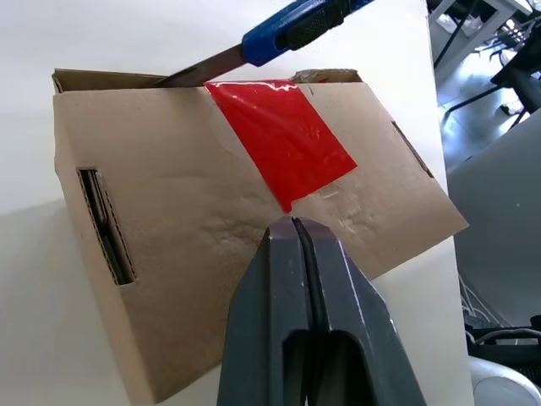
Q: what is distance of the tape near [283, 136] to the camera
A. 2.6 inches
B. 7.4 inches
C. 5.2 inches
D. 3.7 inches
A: C. 5.2 inches
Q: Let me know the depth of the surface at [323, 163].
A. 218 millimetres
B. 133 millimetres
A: B. 133 millimetres
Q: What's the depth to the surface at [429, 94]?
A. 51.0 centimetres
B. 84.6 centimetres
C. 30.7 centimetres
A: C. 30.7 centimetres
